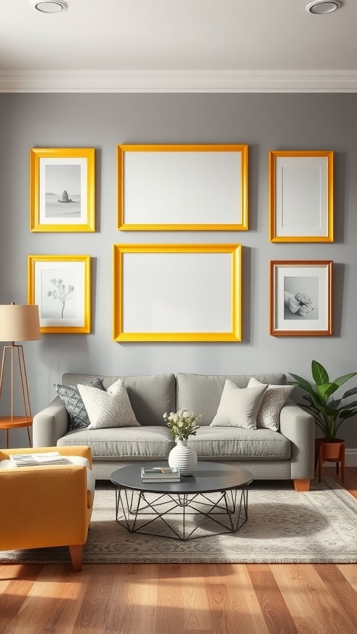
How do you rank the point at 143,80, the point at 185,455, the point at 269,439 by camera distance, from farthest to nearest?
the point at 143,80, the point at 269,439, the point at 185,455

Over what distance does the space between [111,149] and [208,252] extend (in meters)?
1.18

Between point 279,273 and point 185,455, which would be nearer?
point 185,455

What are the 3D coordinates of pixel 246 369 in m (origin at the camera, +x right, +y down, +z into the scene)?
(0.57, 0.44, 5.29)

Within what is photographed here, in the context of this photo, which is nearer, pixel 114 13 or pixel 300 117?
pixel 114 13

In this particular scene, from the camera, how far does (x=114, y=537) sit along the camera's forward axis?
349 cm

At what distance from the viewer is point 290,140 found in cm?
529

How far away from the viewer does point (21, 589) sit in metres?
2.89

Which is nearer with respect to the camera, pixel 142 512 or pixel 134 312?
pixel 142 512

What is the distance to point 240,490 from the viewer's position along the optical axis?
4.48 m

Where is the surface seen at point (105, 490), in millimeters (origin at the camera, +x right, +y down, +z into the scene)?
(-522, 1232, 4520)

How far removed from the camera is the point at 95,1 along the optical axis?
399 cm

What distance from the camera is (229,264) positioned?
5270 mm

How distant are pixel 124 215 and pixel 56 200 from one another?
0.58 m

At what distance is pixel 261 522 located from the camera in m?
3.73

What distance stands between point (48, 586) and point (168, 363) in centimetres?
257

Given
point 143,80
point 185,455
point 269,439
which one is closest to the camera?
point 185,455

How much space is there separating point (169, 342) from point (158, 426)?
758 mm

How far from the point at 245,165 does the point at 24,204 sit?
186 cm

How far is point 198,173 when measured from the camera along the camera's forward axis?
17.2ft

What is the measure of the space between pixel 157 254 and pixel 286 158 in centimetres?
133

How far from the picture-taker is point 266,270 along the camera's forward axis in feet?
17.4

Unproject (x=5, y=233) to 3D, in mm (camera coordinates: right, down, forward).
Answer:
(-1440, -693, 5281)
